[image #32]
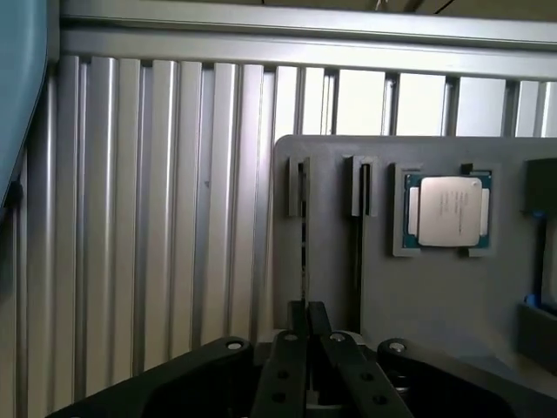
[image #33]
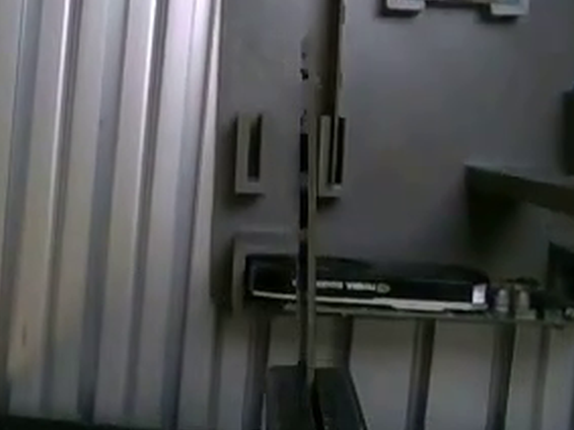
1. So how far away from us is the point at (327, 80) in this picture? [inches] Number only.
14.3
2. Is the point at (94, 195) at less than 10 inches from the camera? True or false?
False.
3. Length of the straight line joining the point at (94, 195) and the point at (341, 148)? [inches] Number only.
4.6
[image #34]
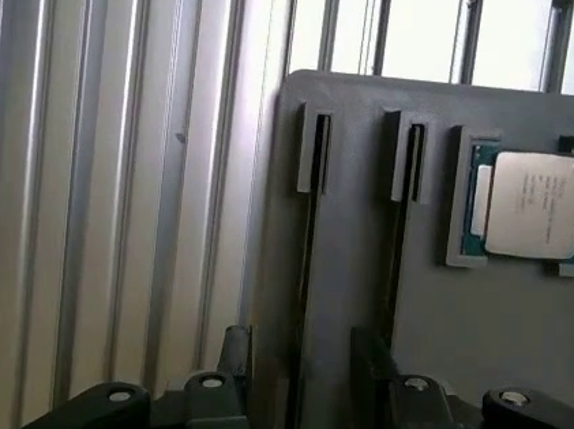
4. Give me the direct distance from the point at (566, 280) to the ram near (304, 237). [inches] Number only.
4.5
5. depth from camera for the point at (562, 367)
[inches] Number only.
9.6
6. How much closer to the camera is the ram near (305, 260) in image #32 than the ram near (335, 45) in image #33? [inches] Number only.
5.7
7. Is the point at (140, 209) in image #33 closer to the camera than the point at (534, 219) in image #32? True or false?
False.
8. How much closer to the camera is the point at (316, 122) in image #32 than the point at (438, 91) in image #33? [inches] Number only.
5.7
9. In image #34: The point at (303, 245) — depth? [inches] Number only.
9.3
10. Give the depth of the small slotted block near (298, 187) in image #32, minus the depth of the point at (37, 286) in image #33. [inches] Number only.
-6.5
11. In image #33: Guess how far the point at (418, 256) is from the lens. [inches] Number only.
14.8
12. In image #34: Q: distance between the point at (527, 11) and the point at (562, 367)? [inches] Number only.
6.2
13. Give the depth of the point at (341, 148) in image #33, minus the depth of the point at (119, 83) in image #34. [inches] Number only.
4.9
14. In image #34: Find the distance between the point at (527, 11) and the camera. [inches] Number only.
9.2
